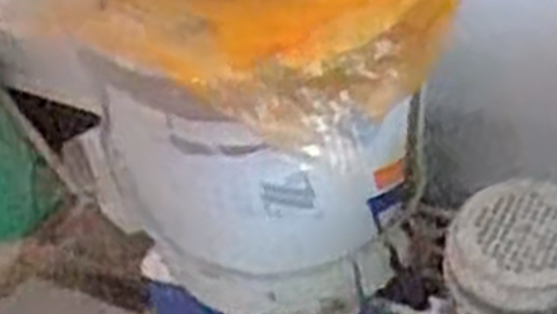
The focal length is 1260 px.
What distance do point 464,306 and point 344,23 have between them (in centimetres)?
37.1

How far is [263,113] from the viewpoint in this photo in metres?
1.06

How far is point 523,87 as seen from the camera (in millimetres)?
1422

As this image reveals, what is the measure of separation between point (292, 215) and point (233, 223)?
7.6 centimetres

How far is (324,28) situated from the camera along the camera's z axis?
1.09 m

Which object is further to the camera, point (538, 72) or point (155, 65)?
point (538, 72)

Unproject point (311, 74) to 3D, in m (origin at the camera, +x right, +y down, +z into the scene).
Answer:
(0.028, -0.069, 1.052)

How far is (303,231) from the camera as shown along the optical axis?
1.21m

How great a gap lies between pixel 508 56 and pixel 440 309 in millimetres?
297

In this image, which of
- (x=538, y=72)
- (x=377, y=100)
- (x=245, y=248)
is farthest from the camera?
(x=538, y=72)

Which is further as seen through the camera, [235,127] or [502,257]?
[502,257]

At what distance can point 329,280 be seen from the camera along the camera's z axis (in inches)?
51.39

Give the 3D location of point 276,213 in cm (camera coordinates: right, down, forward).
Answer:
(-0.2, 5.3, 118.6)

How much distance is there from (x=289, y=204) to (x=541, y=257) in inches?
11.11

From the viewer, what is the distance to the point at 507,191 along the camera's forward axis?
1318 mm

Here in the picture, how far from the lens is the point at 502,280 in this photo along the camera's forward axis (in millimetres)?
1274

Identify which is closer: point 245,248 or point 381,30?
point 381,30

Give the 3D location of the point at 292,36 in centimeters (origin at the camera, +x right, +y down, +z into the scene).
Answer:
(1.2, -10.5, 109.5)

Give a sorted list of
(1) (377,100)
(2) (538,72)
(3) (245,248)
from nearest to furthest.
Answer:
(1) (377,100), (3) (245,248), (2) (538,72)

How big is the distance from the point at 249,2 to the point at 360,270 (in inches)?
13.95

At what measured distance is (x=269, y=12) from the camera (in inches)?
43.23

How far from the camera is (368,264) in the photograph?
1.32m

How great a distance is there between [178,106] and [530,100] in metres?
0.50
